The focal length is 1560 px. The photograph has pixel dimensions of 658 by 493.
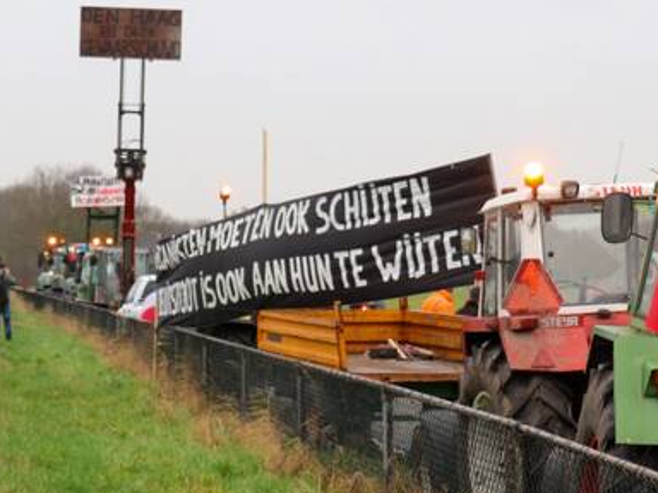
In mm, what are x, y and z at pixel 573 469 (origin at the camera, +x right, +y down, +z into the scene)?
(1092, 1004, 6998)

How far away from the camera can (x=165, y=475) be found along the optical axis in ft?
39.3

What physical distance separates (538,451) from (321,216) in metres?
8.17

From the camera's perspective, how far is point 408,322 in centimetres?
1617

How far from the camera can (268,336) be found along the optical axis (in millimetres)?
18323

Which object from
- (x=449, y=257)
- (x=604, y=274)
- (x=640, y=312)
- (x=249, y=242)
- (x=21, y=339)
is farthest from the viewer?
(x=21, y=339)

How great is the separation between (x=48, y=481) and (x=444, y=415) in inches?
149

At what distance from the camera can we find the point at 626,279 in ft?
36.7

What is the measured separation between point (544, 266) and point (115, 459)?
13.1 feet

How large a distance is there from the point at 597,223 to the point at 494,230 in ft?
2.67

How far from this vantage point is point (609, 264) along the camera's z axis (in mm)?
11409

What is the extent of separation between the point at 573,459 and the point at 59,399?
13.3 m

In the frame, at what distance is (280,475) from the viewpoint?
12.0m

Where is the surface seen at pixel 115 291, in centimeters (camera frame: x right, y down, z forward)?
(-652, 138, 4730)

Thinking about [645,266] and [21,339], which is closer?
[645,266]

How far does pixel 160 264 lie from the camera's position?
21.2 meters

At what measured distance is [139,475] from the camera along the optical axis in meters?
12.1

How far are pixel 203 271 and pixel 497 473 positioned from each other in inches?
432

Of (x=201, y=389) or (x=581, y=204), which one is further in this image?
(x=201, y=389)

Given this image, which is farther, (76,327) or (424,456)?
(76,327)

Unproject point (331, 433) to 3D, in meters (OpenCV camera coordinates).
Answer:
(0.02, 1.41, 11.66)

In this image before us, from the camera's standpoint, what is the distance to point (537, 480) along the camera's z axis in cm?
747

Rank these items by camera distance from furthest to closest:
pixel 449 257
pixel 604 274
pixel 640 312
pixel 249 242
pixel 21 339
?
pixel 21 339, pixel 249 242, pixel 449 257, pixel 604 274, pixel 640 312
